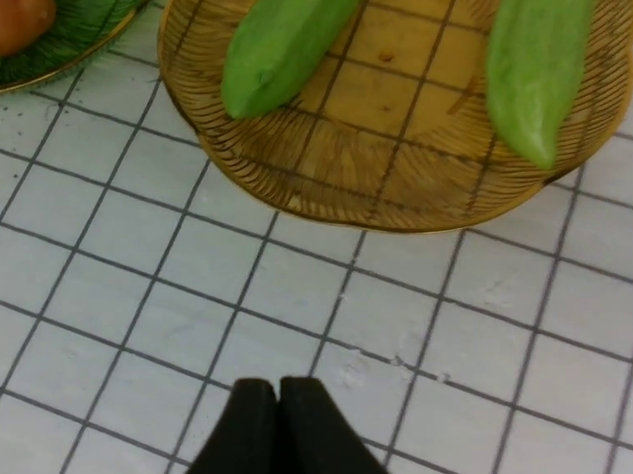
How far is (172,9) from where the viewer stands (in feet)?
1.384

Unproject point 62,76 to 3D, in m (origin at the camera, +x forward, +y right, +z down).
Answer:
(0.417, -0.144, -0.091)

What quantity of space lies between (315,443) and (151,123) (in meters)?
0.368

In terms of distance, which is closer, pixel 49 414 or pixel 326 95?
pixel 49 414

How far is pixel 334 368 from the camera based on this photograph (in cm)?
38.3

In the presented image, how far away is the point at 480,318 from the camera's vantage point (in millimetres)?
394

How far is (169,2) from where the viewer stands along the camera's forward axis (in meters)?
0.419

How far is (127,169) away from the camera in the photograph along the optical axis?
0.424 metres

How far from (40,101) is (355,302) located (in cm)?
22.3

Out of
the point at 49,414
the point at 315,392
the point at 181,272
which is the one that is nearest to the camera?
the point at 315,392

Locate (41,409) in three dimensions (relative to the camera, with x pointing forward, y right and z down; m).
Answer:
(0.372, -0.140, 0.088)

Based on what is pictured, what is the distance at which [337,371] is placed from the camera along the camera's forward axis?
382mm

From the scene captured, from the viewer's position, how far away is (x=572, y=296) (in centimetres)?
39.9

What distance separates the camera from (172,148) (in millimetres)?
429

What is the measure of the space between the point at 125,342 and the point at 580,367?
23.0cm

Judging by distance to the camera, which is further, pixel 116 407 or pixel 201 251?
pixel 201 251

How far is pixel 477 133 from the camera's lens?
1.416 feet

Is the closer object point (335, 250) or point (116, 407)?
point (116, 407)

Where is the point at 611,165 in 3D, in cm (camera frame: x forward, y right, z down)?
(42.6, 15.9, -3.9)

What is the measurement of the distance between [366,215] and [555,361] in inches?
4.66

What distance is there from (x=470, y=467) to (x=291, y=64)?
8.81 inches

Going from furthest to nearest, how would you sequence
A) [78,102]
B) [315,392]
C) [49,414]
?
1. [78,102]
2. [49,414]
3. [315,392]

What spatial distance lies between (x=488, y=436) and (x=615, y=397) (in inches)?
2.56
